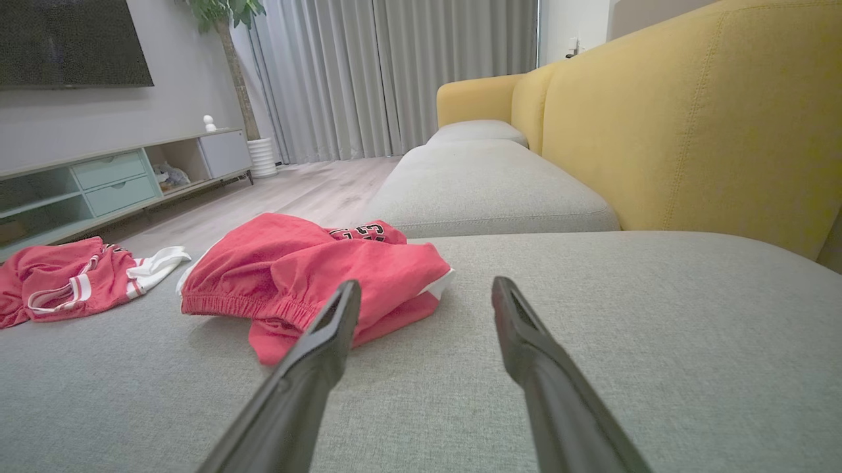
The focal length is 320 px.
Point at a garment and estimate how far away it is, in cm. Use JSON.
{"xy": [270, 273], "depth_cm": 27.8}
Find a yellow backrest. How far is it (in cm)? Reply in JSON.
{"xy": [694, 110], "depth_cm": 49.0}
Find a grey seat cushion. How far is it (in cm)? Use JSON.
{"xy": [469, 188], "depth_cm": 75.4}
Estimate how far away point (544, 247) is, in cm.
41.0
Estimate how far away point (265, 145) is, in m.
3.199
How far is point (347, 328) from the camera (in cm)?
9.3
